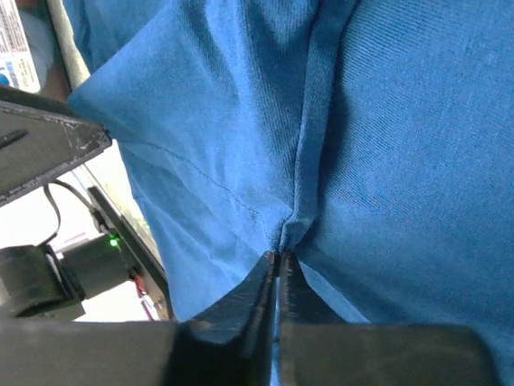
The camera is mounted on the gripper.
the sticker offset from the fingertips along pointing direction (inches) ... 7.8
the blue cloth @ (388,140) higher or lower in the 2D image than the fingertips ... higher
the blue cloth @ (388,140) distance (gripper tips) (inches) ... 2.8
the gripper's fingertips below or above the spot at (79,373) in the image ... above
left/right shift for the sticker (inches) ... left by 8.8
